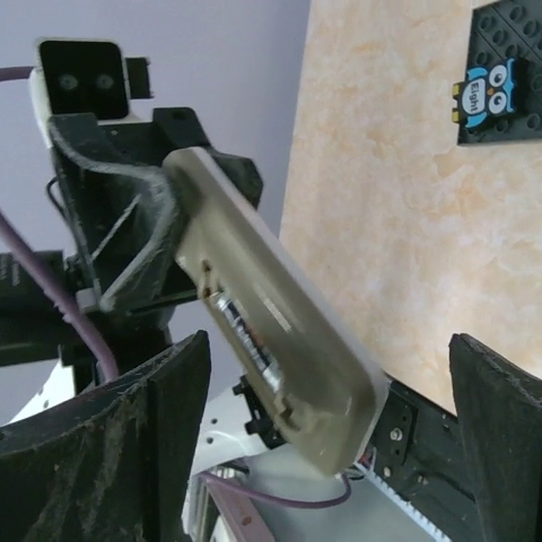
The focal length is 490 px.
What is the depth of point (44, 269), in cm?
24.5
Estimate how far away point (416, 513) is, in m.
0.520
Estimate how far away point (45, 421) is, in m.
0.083
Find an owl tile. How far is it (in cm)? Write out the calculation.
Position in the image: (488, 95)
Edge pixels: (455, 102), (520, 87)
Apparent span = sqrt((520 - 455)**2 + (102 - 87)**2) = 67 px
Real span ~ 6.1 cm
Distance = focal length * real span / apparent span = 490 * 6.1 / 67 = 44.6 cm
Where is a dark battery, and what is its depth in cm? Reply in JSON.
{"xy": [241, 325], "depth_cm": 15.7}
